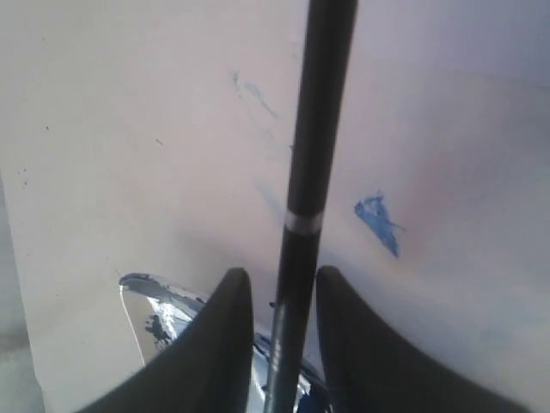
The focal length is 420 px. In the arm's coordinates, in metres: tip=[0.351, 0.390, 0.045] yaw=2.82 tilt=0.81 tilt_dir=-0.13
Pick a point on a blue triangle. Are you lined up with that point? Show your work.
Blue triangle: at (377, 222)
Spot straight below the gripper: (359, 250)
Offset right in the picture ≈ 0.005 m
Offset up in the picture ≈ 0.013 m
Picture right, in the arm's axes = (cos(yaw), sin(yaw)) = (cos(2.82), sin(2.82)) = (-0.949, 0.316)
Picture up, in the arm's axes = (-sin(yaw), cos(yaw)) = (-0.316, -0.949)
Move = offset right × picture right + offset up × picture up = 0.005 × (-0.949, 0.316) + 0.013 × (-0.316, -0.949) = (-0.009, -0.011) m
New position = tip + move = (0.351, 0.390) + (-0.009, -0.011) = (0.342, 0.379) m
Distance to move = √((-0.009)² + (-0.011)²) = 0.014 m
Lined up (within 0.02 m)? 0.014 < 0.02, so yes
